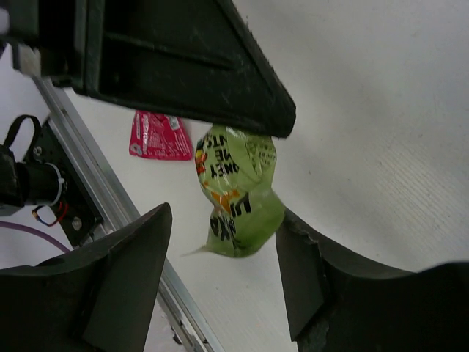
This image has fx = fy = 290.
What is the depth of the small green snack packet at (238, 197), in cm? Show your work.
Actual size ≈ 5.7 cm
Opposite edges: (235, 258), (242, 131)
Apparent size = √((242 - 235)² + (258 - 131)²) = 127 px
Distance from the camera = focal length × actual size / apparent size = 290 × 5.7 / 127 = 13.0 cm
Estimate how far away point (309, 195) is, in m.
0.283
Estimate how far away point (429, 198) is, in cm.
24.0
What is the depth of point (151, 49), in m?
0.110
